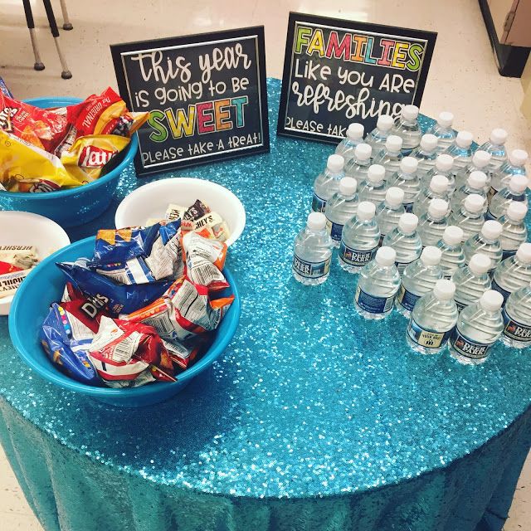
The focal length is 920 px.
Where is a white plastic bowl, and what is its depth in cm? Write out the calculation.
Position in the image: (182, 197)
Endpoints: (123, 202), (242, 205)
Span in pixels = √((242 − 123)² + (205 − 202)²) = 119 px
Real span ≈ 18.8 cm
Distance from the camera = focal length × real span / span in pixels = 920 × 18.8 / 119 = 145.3 cm
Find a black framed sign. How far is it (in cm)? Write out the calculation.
Position in the image: (197, 97)
Endpoints: (127, 104), (265, 89)
Span in pixels = √((265 − 127)² + (104 − 89)²) = 139 px
Real span ≈ 23.4 cm
Distance from the camera = focal length × real span / span in pixels = 920 × 23.4 / 139 = 154.9 cm
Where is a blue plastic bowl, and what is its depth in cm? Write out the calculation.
Position in the image: (52, 290)
Endpoints: (11, 309), (208, 365)
Span in pixels = √((208 − 11)² + (365 − 309)²) = 205 px
Real span ≈ 26.9 cm
Distance from the camera = focal length × real span / span in pixels = 920 × 26.9 / 205 = 120.7 cm
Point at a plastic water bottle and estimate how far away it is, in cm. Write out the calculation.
Position in the image: (433, 319)
Endpoints: (421, 353), (448, 280)
Span in pixels = √((448 − 421)² + (353 − 280)²) = 78 px
Real span ≈ 10.8 cm
Distance from the camera = focal length × real span / span in pixels = 920 × 10.8 / 78 = 127.4 cm
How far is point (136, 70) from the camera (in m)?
1.490
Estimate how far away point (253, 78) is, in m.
1.570
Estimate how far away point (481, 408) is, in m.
1.250
